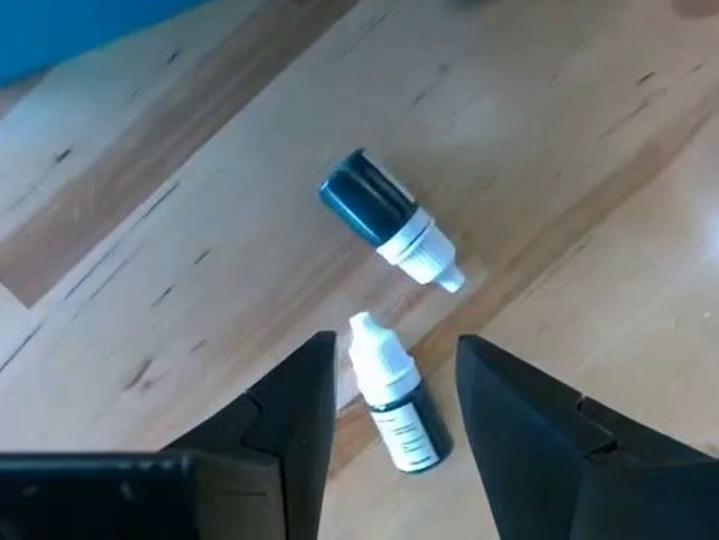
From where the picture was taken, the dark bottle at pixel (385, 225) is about 5.2 inches away.
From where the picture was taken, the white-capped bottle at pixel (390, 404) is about 5.6 inches away.
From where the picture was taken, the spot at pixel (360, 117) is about 5.7 inches away.
